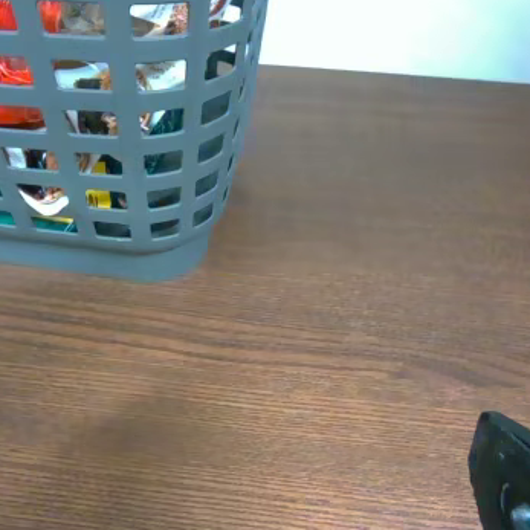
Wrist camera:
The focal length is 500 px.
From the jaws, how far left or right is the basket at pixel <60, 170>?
left 8.3 centimeters
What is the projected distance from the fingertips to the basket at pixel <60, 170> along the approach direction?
16.6 centimeters
